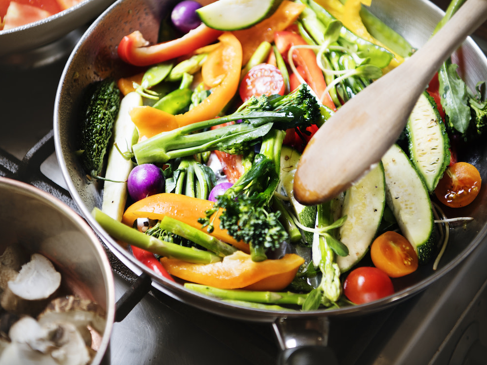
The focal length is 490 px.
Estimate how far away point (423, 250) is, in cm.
30.9
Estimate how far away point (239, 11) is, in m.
0.375
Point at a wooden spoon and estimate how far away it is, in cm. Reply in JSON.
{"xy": [382, 109], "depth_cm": 25.1}
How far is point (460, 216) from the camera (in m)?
0.336
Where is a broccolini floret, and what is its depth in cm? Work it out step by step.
Location: (236, 129)
Endpoints: (134, 156), (317, 103)
Span in pixels = sqrt((317 - 134)**2 + (156 - 103)**2) = 191 px
True span ~ 12.5 cm
Distance from the camera = focal length * true span / span in pixels = 490 * 12.5 / 191 = 32.1 cm
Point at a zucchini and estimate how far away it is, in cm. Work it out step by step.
Location: (118, 160)
Endpoints: (111, 216), (130, 92)
Span in pixels = sqrt((130 - 111)**2 + (216 - 92)**2) = 125 px
True span ~ 8.5 cm
Distance from the camera = focal length * true span / span in pixels = 490 * 8.5 / 125 = 33.3 cm
